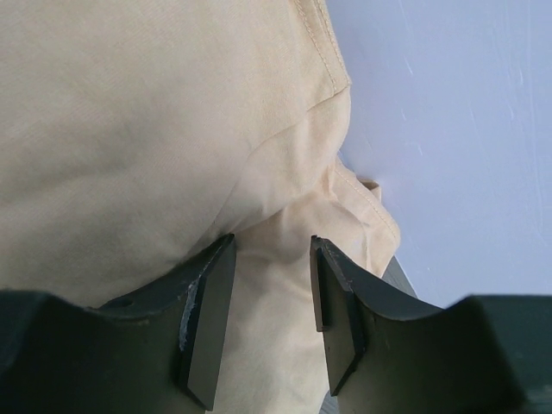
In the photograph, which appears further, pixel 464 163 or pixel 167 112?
pixel 464 163

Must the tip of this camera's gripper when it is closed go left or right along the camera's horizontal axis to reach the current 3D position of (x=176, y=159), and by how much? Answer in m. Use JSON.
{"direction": "left", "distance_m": 0.033}

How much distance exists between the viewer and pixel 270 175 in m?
0.153

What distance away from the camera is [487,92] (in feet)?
0.517

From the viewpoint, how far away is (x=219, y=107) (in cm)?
13.0

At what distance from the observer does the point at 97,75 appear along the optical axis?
0.099 m

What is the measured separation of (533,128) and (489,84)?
3.1cm

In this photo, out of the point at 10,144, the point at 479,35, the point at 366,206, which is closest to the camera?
the point at 10,144

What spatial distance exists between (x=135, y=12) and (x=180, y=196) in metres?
0.060

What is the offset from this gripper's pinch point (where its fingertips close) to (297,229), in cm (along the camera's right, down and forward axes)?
(1.3, -0.6, 2.3)

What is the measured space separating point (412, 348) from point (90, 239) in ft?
0.300

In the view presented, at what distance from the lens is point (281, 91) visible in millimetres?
153

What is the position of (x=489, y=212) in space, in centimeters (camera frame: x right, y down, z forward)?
(13.2, 0.4, 20.9)

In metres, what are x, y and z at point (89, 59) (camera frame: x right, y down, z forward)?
(-0.055, -0.043, 0.098)

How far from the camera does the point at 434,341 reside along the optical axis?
0.045 m

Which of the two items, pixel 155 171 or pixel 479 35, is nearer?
pixel 155 171

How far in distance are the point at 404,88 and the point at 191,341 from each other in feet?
0.521

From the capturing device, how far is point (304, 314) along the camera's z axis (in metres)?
0.180

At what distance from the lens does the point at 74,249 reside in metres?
0.097

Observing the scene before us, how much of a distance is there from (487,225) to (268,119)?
164 mm

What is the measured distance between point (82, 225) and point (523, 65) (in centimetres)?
18.1

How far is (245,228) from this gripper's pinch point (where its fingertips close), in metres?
0.018

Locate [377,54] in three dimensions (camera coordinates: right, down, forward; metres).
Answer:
(0.050, -0.076, 0.169)

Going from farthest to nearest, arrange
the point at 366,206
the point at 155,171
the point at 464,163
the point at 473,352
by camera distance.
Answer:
the point at 366,206
the point at 464,163
the point at 155,171
the point at 473,352

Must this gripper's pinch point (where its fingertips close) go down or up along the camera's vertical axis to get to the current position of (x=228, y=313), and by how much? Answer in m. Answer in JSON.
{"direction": "down", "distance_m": 0.028}

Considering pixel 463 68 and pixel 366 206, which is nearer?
pixel 463 68

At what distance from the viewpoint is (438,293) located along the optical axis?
0.302m
